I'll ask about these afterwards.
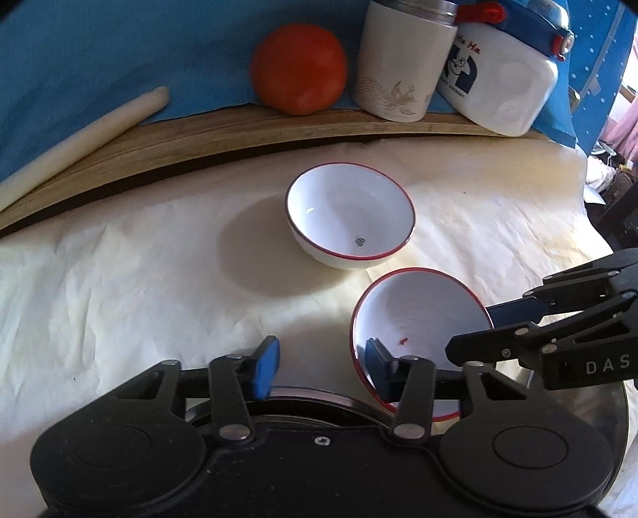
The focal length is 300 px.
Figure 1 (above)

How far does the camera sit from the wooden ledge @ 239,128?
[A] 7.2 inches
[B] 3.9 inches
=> A
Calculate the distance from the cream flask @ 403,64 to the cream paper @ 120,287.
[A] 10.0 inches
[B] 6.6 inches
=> A
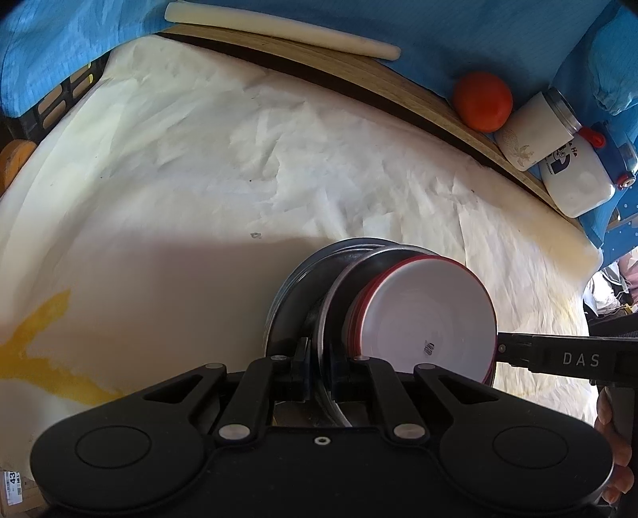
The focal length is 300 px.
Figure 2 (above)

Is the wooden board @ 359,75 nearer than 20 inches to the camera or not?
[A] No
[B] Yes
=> B
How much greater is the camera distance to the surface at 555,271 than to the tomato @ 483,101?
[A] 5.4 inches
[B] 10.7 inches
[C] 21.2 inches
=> A
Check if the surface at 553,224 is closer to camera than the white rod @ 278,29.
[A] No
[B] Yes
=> A
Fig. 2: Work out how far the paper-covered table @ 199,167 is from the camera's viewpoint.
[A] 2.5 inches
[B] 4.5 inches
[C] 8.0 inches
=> C
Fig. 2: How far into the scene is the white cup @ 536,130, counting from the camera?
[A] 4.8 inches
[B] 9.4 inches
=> B
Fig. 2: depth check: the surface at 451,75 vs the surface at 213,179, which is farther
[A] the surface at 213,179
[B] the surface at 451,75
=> B
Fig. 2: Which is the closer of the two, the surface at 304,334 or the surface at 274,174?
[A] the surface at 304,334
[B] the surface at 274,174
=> A
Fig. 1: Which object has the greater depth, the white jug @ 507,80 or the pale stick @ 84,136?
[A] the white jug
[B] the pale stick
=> A
